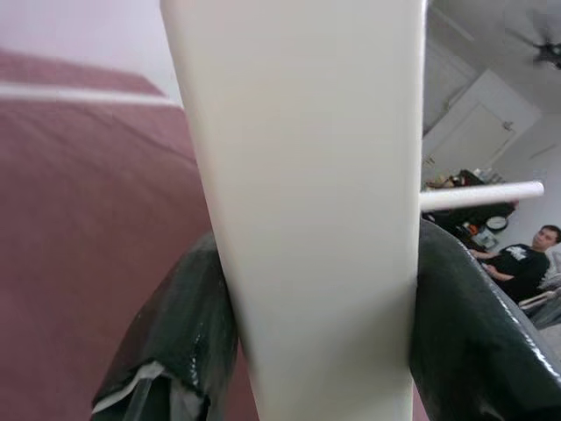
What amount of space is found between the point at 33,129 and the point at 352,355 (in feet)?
1.462

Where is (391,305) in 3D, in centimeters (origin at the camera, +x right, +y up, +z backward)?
(2.0, -1.8, -6.8)

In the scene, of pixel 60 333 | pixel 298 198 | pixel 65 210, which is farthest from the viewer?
pixel 65 210

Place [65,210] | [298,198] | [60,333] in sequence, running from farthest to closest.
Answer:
1. [65,210]
2. [60,333]
3. [298,198]

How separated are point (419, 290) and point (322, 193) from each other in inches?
1.08

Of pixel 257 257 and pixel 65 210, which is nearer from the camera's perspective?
pixel 257 257

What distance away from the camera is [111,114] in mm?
543

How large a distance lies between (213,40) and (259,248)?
35 millimetres

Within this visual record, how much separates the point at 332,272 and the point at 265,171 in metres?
0.022

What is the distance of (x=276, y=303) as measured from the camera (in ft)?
0.226

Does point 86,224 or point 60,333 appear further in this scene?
point 86,224

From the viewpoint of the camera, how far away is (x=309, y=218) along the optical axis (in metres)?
0.063

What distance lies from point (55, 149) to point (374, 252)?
0.424 meters

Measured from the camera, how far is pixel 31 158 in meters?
0.350

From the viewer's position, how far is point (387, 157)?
61 millimetres

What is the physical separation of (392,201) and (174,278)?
4.3 centimetres

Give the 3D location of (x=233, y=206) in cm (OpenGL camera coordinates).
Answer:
(-0.9, 0.0, -6.3)

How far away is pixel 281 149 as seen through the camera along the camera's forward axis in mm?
60

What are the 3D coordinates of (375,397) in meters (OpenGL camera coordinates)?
(0.020, -0.042, -0.080)

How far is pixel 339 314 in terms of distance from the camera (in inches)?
2.70

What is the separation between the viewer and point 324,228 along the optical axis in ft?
0.209

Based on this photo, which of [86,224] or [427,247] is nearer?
[427,247]

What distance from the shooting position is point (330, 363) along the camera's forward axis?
0.245 ft
